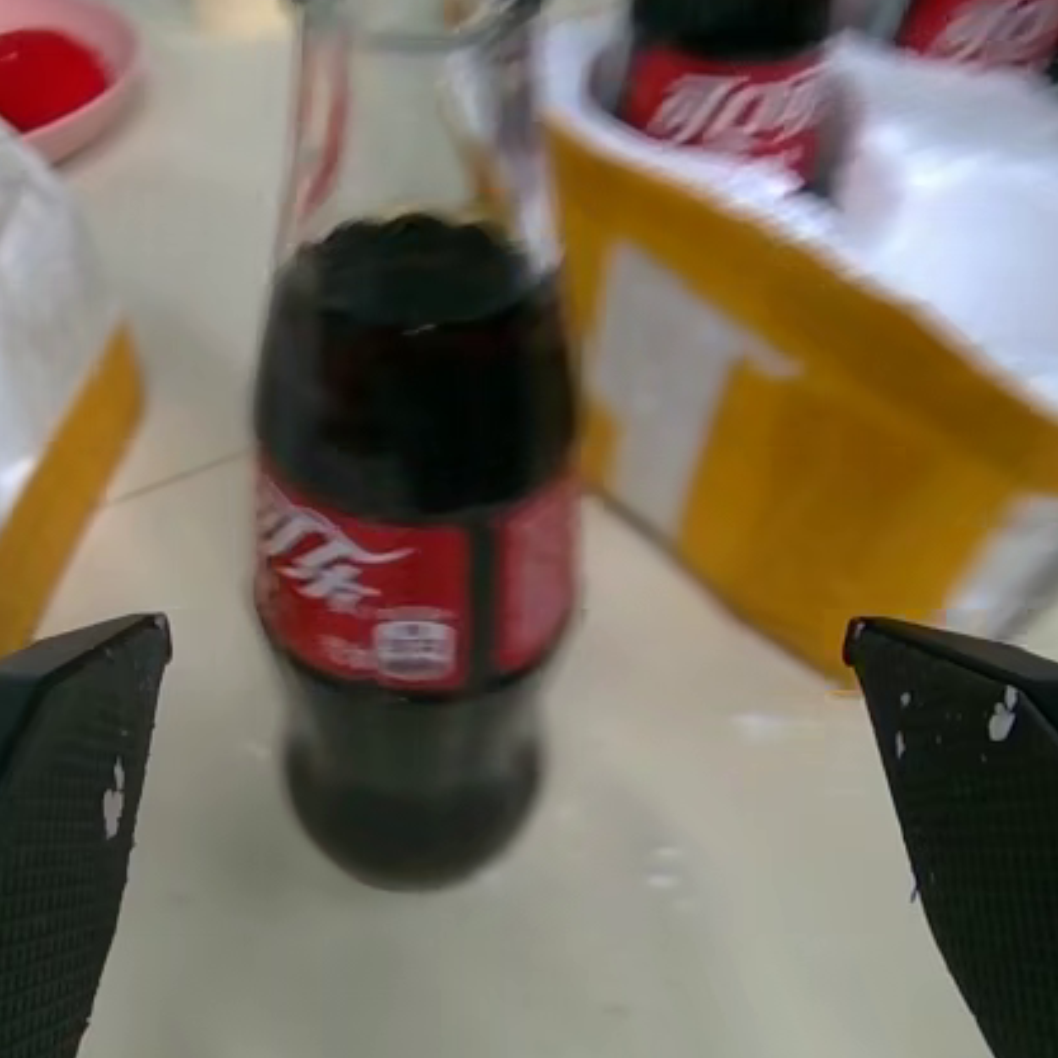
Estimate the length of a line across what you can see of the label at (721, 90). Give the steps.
Real size ≈ 4.6 cm
Edge pixels: (631, 66), (822, 117)
Size in the image = √((822 − 631)² + (117 − 66)²) = 198 px
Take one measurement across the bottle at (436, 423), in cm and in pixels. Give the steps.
Real size ≈ 4.7 cm
Edge pixels: (254, 423), (574, 423)
Size in the image = 574 − 254 = 320 px
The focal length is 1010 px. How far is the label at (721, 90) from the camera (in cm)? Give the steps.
Distance = focal length × real size / size in the image = 1010 × 4.6 / 198 = 23.5 cm
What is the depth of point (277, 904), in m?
0.21
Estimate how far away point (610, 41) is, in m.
0.23
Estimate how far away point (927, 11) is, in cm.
25.3
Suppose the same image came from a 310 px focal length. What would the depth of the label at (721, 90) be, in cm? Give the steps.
Distance = focal length × real size / size in the image = 310 × 4.6 / 198 = 7.2 cm
